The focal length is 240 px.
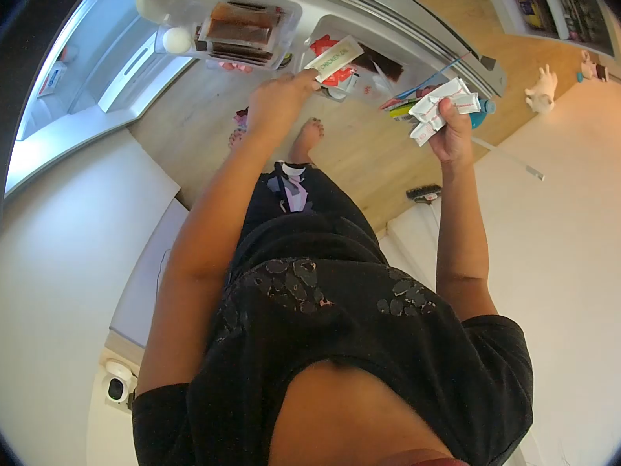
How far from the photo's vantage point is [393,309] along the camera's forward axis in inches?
7.30

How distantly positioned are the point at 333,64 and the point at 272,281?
1.123 ft

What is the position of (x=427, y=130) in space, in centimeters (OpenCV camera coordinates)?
(15.8, -14.0, 27.7)

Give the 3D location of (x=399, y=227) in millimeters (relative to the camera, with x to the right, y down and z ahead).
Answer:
(547, -33, 1425)

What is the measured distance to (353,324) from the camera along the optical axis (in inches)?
6.70

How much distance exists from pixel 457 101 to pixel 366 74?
0.583 ft

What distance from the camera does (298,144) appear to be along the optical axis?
1054 millimetres

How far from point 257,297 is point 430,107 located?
0.28 metres

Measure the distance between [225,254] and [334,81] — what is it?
320 mm

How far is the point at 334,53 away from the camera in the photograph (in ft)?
1.00

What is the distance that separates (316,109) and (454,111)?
88.1cm

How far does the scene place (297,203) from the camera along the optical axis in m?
0.63

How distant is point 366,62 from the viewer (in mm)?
326

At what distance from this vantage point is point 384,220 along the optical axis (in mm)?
1433

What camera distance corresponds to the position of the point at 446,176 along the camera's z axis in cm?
32.2

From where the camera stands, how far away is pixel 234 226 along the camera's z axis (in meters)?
0.27

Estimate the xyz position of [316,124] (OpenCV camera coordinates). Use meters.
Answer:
(0.028, -0.497, 1.032)
